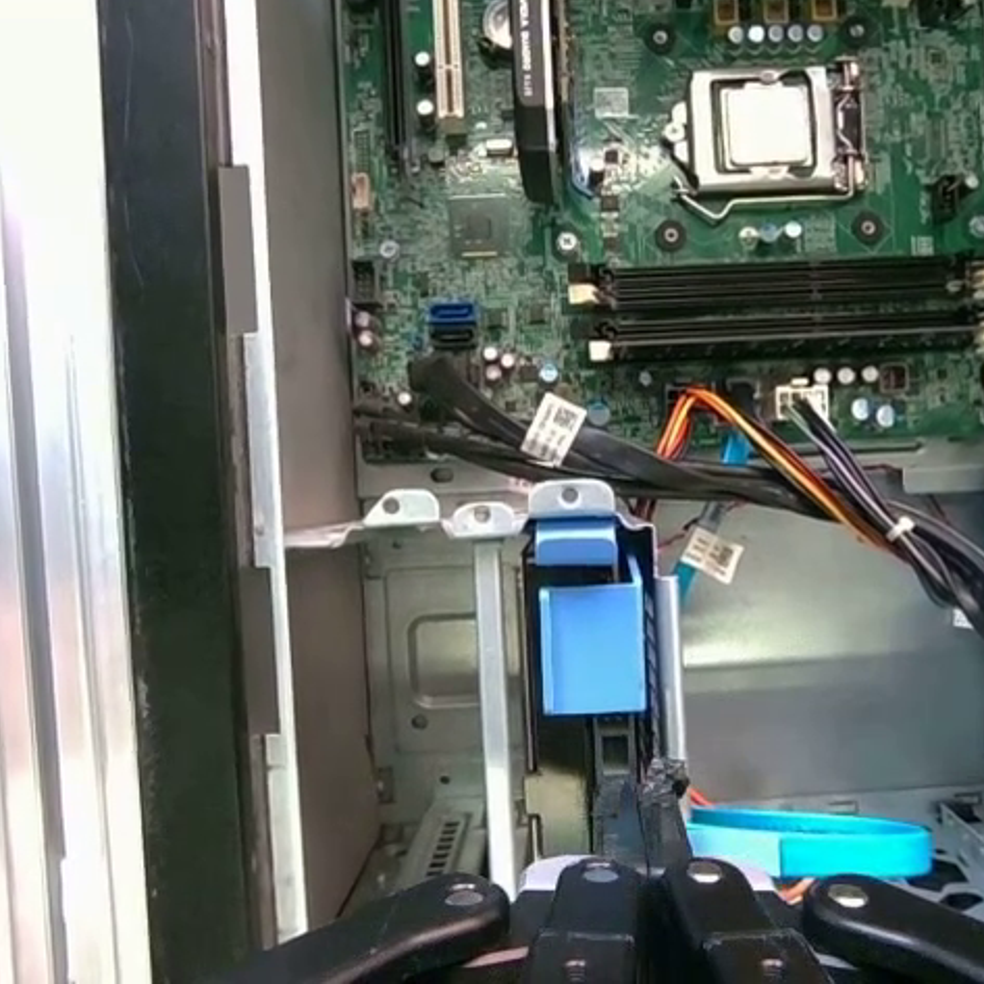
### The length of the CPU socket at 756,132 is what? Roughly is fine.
0.07m end to end.

